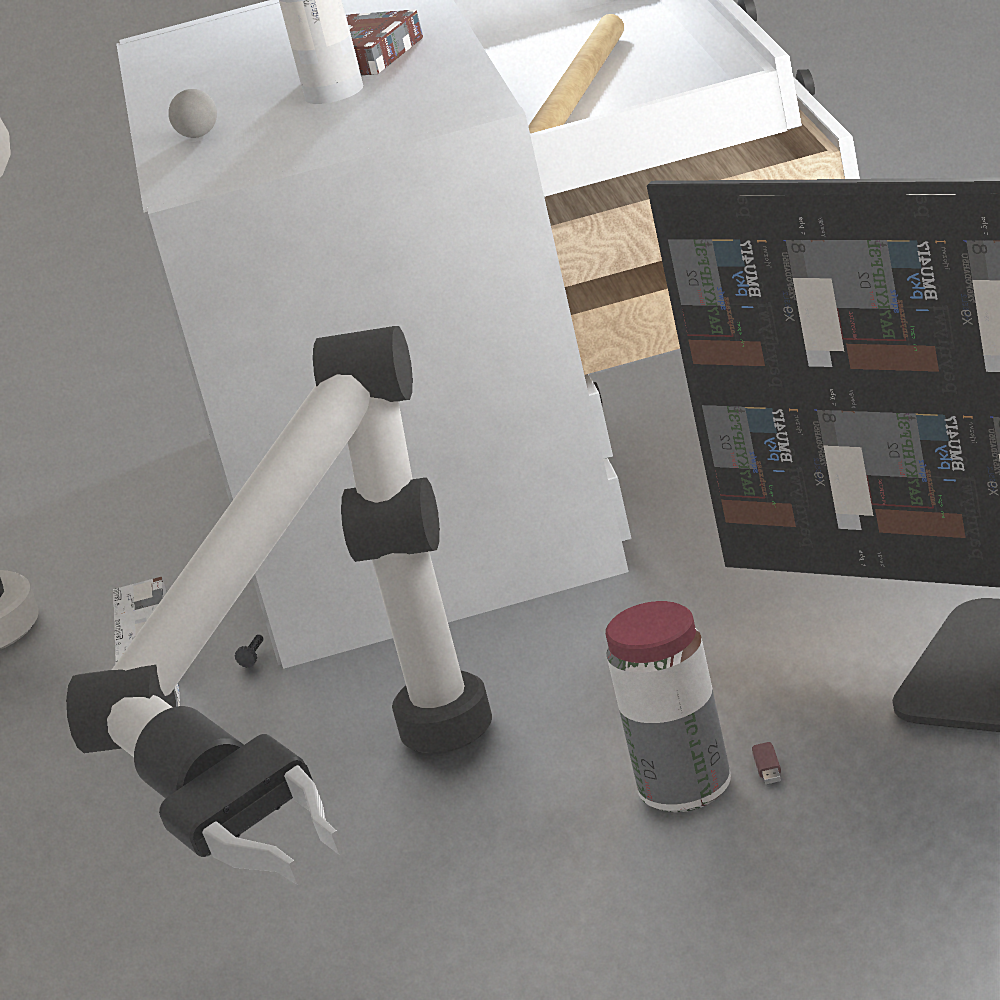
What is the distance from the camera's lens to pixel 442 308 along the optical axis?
2.190 meters

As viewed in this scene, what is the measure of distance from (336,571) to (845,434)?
1.598 feet

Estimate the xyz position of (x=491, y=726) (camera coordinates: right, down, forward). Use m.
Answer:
(-0.007, 0.181, 2.144)

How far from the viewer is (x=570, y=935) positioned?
6.147 feet

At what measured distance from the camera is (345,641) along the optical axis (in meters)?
2.301

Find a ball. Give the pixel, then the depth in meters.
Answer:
(192, 113), 2.237 meters

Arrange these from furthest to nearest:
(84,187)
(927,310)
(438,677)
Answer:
(84,187) → (438,677) → (927,310)

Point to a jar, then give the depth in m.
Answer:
(667, 706), 1.930 m

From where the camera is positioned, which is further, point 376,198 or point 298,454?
point 376,198

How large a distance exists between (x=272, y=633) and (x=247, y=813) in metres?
0.505

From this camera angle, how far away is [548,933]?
188.1 centimetres

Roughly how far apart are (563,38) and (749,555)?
66.3 cm

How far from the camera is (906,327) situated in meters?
1.939

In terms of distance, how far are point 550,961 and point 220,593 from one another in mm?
362

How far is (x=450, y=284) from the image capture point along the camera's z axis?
7.160ft

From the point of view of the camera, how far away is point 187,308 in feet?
7.062

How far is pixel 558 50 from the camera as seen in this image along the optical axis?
2.520 metres

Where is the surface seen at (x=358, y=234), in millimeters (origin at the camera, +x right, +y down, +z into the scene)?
(-113, -213, 2151)

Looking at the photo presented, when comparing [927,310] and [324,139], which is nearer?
[927,310]
